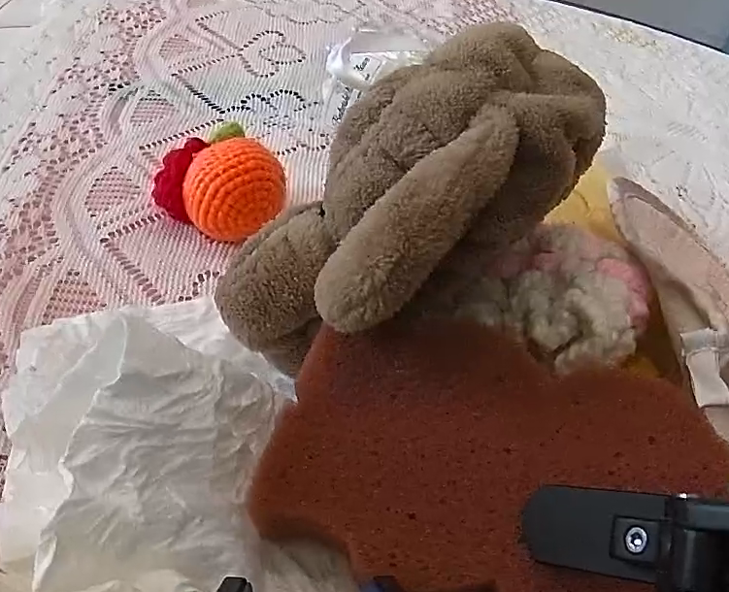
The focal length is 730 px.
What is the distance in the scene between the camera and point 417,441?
0.571ft

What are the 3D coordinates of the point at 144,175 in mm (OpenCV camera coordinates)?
(-98, -57, 314)

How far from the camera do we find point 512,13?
51.2 centimetres

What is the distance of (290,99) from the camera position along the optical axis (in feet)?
1.225

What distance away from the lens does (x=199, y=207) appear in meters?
0.275

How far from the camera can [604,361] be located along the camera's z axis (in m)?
0.205

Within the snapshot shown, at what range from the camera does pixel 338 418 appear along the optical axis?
17.5 cm

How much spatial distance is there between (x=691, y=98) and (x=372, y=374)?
0.420m

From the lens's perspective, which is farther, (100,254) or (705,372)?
(100,254)

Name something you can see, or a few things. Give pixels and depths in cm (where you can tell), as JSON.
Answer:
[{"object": "rust-brown sponge", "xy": [480, 455], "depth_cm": 17.3}, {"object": "crumpled white tissue", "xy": [131, 445]}, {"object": "brown plush toy", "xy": [431, 193], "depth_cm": 17.3}, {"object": "orange crochet ball", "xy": [233, 193], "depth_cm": 27.4}, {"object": "lace tablecloth", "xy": [73, 193]}]

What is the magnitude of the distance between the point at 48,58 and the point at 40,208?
0.140m

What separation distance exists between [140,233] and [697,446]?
22.2 cm

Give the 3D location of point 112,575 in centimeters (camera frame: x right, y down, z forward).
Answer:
(-5.4, 5.9, 13.9)

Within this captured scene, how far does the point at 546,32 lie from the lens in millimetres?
501

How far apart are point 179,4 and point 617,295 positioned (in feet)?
1.152

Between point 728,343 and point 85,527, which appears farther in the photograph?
point 728,343

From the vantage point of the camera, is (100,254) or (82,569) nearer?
(82,569)

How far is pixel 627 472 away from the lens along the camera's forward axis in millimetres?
170
